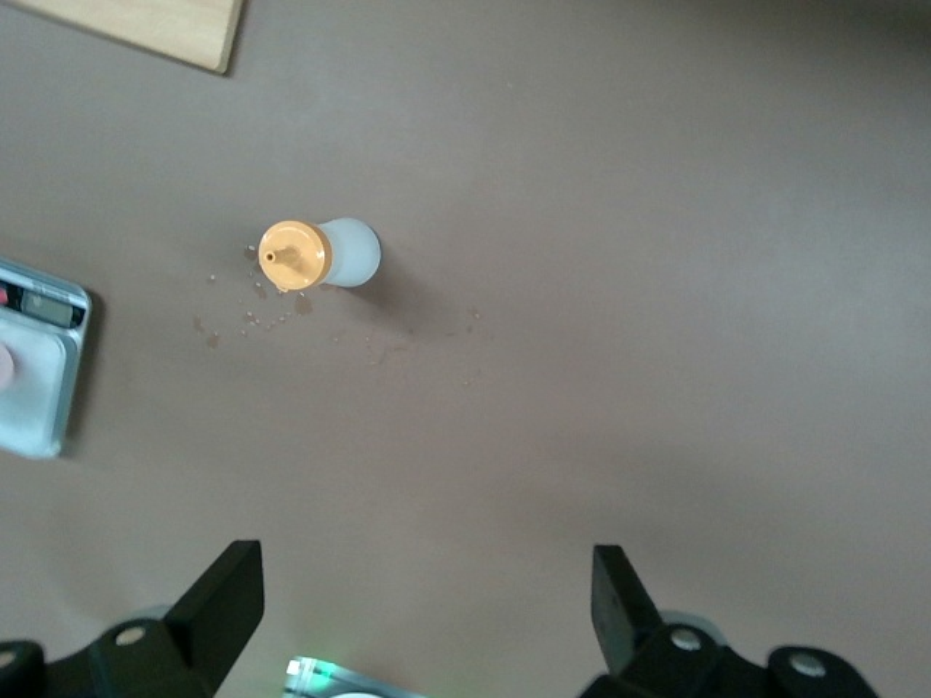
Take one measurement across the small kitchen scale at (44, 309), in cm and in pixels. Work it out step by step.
Real span ≈ 20.1 cm
Edges: (45, 274), (45, 457)
Span in the image = 457 − 274 = 183 px
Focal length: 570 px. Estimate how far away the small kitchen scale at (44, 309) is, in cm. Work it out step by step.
Distance = focal length × real span / span in the image = 570 × 20.1 / 183 = 62.6 cm
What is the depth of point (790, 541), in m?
0.617
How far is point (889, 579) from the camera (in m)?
0.618
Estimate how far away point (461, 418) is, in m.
0.616
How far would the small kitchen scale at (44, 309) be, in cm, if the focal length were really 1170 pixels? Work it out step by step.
Distance = focal length × real span / span in the image = 1170 × 20.1 / 183 = 128.5 cm
